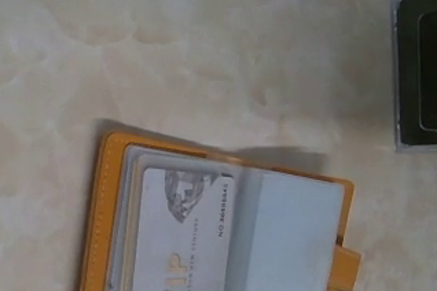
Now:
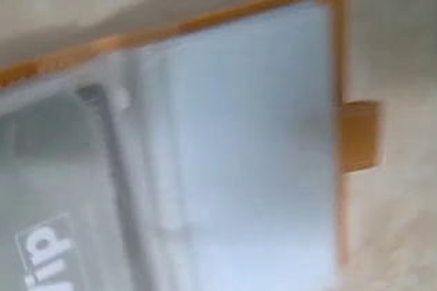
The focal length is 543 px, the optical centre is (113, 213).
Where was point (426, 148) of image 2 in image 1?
[383, 190]
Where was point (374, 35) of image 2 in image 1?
[342, 111]
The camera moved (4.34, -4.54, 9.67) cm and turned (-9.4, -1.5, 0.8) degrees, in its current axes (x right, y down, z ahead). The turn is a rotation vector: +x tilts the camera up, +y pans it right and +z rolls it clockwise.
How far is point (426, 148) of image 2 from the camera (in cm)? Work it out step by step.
Match in image 1: (383, 190)
Lens distortion: too large to triangulate
Depth by eye ~ 24.3 cm
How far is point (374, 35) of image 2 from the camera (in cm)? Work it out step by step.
Match in image 1: (342, 111)
Lens distortion: small
Without the rotation = (342, 111) rotated by (9.4, 1.5, -0.8) degrees = (368, 10)
Parallax in y = 10 - 35 = -25 px
Pixels from centre = 10 - 213 = -203 px
Depth = (focal length * move down - pixels from centre * move ahead) / parallax = (543 * (-4.54) - (-203) * 9.67) / (-25) = (-2465.22 - (-1963.01)) / (-25) = -502.21 / (-25) = 20.1 cm
